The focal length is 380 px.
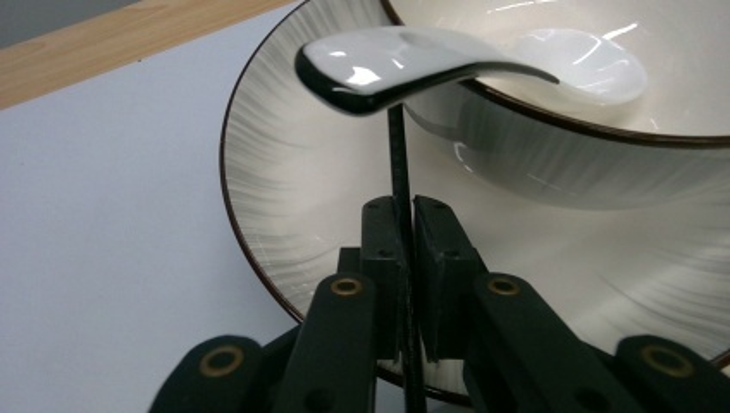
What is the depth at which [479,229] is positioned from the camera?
12.8 centimetres

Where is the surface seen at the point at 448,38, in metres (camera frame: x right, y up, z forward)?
(0.015, 0.031, 0.069)

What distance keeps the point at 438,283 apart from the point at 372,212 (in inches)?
1.05

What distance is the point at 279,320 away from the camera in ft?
0.425

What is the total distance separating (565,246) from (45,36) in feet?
1.123

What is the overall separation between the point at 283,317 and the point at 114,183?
0.340 feet

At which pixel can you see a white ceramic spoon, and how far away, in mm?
(388, 66), 56 mm

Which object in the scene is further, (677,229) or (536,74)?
(677,229)

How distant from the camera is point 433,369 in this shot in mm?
82

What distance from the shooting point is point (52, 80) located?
0.234m

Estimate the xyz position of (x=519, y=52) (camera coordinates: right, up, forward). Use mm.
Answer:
(53, 53, 128)

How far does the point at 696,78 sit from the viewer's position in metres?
0.113

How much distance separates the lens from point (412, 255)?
0.300 feet

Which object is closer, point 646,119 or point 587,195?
point 587,195

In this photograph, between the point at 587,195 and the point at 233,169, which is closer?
the point at 587,195

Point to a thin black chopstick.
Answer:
(396, 162)

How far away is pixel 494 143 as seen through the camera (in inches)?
3.17

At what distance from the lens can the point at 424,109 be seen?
0.090 meters

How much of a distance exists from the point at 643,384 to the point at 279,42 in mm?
155
